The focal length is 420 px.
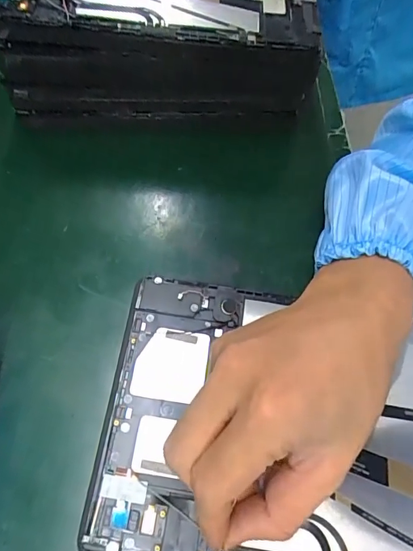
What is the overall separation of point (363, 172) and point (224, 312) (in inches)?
4.80

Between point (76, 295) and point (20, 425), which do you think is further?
point (76, 295)

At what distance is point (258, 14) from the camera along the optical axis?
299 mm

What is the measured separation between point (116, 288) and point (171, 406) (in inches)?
3.85

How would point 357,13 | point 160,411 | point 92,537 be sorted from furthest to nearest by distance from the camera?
point 357,13 > point 160,411 > point 92,537

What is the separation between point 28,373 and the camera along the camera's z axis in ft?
0.893

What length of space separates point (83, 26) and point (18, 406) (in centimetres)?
25.4

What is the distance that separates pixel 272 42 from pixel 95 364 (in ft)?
0.816

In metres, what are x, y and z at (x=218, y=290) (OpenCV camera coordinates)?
(0.007, 0.010, 0.272)

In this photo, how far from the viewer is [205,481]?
17.8cm

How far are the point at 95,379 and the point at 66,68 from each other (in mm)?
231

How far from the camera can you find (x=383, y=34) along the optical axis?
32.93 inches

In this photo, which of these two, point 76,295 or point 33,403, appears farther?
point 76,295

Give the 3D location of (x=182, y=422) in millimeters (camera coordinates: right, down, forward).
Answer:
(-11, 66, 194)

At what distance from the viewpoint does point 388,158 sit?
10.30 inches

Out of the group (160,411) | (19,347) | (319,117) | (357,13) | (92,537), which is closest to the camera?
(92,537)

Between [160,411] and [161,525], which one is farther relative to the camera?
[160,411]

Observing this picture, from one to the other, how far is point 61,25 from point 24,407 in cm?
25.4

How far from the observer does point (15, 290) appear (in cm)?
29.8

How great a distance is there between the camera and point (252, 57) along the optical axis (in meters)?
0.293

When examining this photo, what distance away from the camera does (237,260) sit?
0.318m

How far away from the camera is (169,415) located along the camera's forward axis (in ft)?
0.795

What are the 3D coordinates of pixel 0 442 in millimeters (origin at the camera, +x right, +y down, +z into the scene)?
(-121, 97, 250)
